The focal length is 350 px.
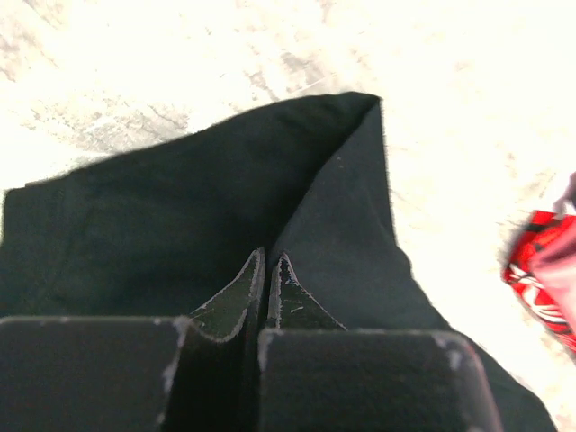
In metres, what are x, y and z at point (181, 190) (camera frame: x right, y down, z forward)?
(-0.058, -0.015, 0.193)

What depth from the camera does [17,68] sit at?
0.513 feet

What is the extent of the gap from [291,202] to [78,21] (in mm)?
138

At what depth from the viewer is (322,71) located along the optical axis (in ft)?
0.66

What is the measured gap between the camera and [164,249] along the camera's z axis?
0.640 feet

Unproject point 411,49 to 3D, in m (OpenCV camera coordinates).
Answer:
(0.077, -0.104, 0.215)

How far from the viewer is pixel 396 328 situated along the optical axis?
0.846ft

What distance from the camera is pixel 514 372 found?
13.21 inches

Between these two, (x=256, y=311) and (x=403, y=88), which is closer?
(x=256, y=311)

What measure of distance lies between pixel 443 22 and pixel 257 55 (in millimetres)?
122

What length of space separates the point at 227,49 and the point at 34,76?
0.296ft

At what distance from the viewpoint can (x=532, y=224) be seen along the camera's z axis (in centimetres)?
28.5

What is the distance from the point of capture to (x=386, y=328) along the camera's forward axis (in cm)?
25.4

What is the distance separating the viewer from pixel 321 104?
0.20 m

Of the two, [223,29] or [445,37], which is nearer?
[223,29]

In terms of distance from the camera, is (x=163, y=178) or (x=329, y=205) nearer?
(x=163, y=178)

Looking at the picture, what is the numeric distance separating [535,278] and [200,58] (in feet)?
0.93
